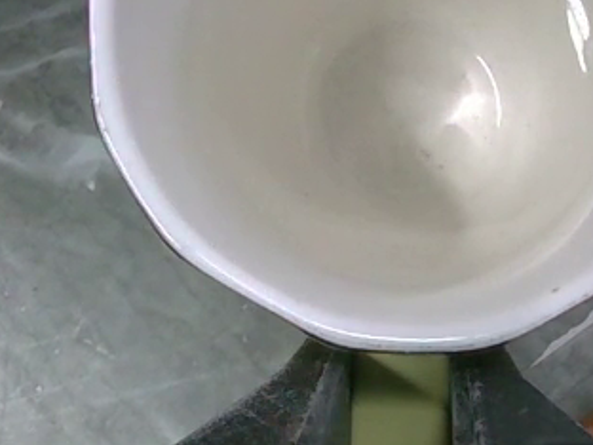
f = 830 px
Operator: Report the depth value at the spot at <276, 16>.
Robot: 12.7 cm
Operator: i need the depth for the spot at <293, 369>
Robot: 11.2 cm
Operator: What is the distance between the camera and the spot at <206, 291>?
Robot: 22.5 cm
